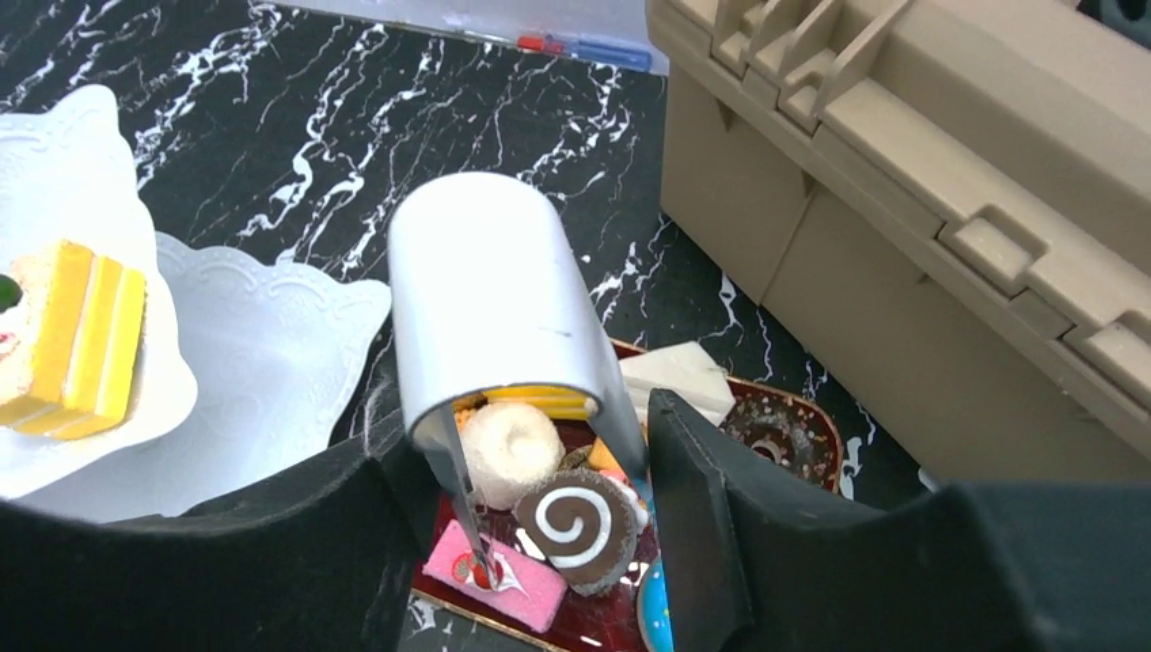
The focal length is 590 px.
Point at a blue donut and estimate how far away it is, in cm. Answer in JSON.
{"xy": [653, 617], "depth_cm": 27.0}
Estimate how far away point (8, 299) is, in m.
0.197
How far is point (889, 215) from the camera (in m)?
0.216
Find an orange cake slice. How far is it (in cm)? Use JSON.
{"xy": [69, 329], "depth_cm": 20.2}
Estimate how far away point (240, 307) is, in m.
0.384
